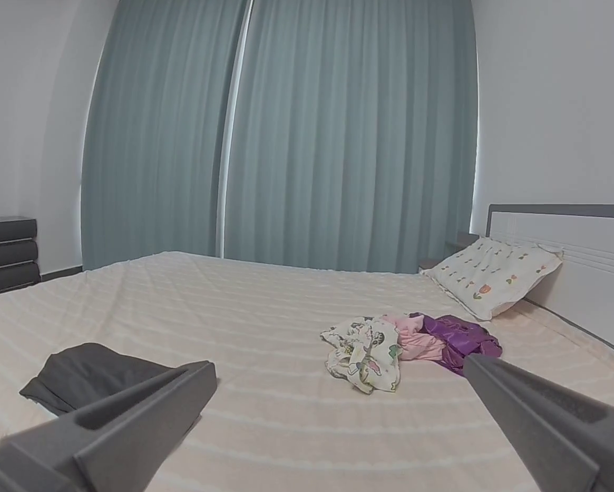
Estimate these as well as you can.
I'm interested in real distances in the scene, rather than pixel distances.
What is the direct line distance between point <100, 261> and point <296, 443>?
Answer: 2.611 m
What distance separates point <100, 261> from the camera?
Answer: 2.202 m
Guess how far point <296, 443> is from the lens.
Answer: 0.388 m
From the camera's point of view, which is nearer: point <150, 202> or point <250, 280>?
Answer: Point <250, 280>
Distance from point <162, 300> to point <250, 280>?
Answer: 0.442 m
